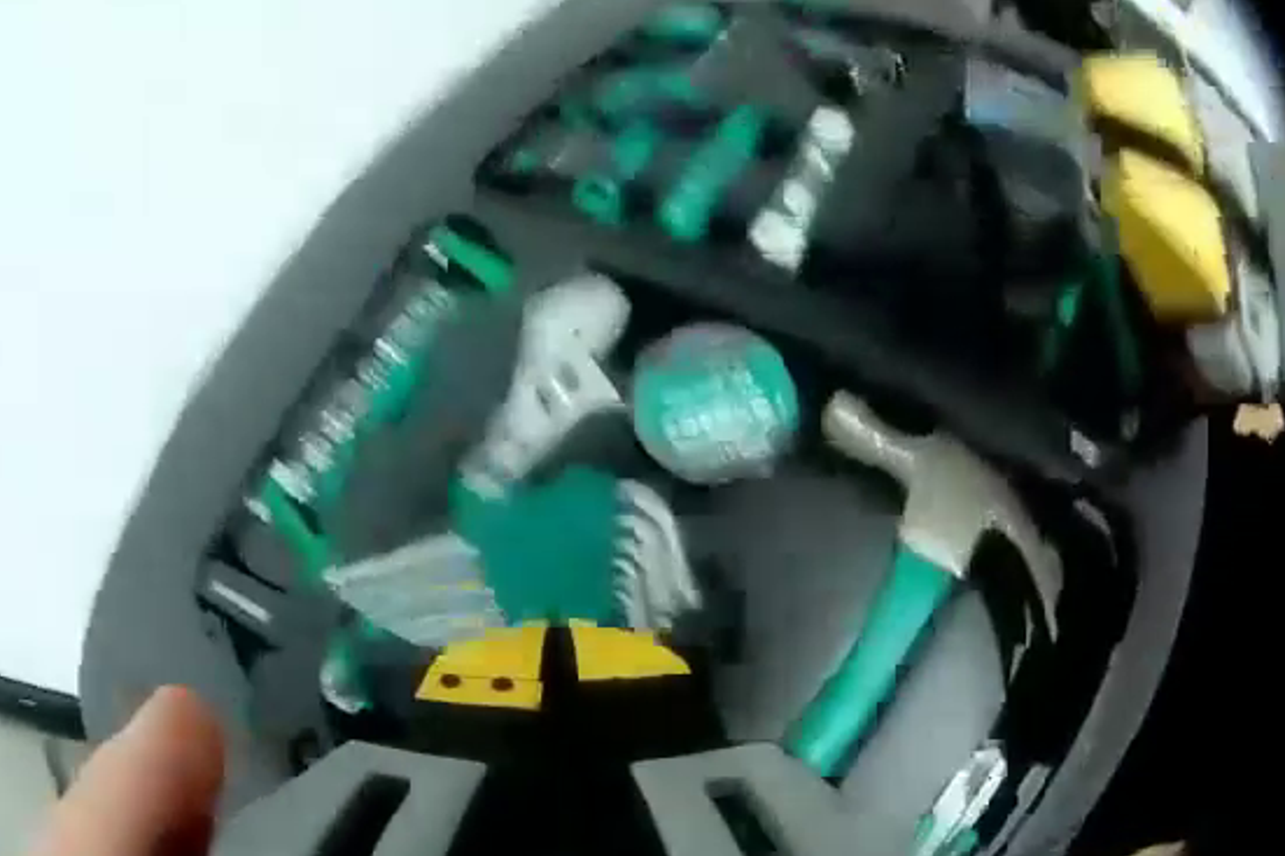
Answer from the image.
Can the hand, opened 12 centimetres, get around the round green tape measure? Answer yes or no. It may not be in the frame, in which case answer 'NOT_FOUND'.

yes

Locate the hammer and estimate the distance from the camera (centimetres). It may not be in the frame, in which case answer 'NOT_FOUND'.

(910, 556), 11 centimetres

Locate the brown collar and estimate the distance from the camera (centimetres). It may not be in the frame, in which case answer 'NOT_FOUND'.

NOT_FOUND

